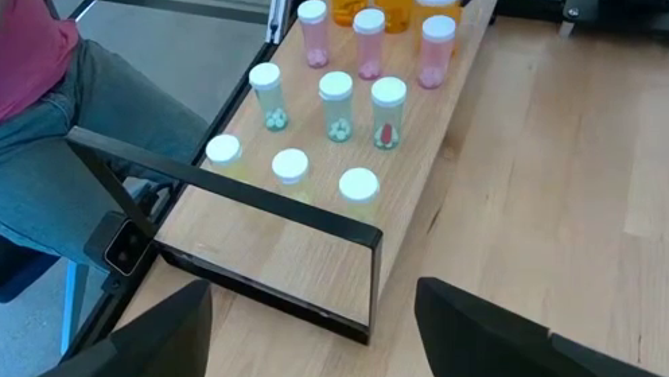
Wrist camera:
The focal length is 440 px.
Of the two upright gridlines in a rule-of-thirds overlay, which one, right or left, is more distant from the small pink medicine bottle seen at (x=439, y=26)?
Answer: Left
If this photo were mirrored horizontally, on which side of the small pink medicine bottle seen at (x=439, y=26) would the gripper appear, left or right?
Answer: Right
